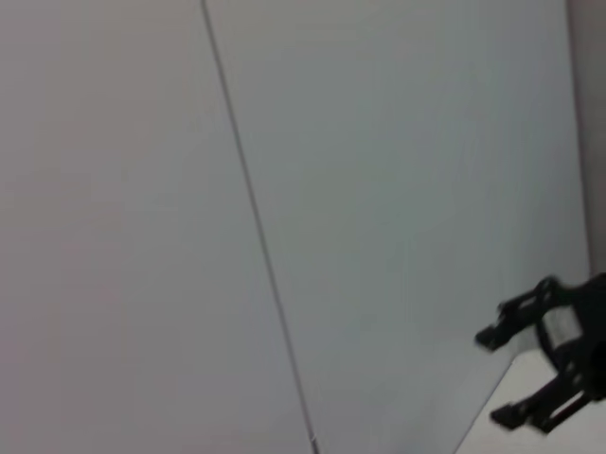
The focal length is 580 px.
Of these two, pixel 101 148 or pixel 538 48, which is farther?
pixel 538 48

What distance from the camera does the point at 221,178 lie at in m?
0.354

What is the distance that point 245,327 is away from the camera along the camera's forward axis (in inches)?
14.61

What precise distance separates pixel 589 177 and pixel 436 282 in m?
0.482

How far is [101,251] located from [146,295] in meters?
0.036

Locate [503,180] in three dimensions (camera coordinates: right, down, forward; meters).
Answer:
(0.253, -0.061, 0.713)

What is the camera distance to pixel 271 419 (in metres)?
0.389

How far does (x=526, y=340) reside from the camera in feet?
2.552

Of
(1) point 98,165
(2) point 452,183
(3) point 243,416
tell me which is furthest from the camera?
(2) point 452,183

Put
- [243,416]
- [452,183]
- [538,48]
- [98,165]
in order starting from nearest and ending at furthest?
1. [98,165]
2. [243,416]
3. [452,183]
4. [538,48]

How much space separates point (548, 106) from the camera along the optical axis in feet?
2.789

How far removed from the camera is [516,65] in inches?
29.46

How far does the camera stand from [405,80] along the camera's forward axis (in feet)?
1.737

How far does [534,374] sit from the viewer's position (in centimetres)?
70.7

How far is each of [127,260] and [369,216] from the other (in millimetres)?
239

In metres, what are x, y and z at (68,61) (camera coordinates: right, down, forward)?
(-0.108, -0.080, 0.276)

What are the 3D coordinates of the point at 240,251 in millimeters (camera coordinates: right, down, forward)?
(-36, 14, 367)

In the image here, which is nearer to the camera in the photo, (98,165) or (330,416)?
(98,165)

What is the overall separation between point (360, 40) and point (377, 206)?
13.8cm

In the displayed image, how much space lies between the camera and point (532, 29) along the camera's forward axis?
0.790 metres

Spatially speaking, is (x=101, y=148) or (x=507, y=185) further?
(x=507, y=185)

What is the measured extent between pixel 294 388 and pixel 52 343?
18.6 centimetres

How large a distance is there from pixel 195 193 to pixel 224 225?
0.030m
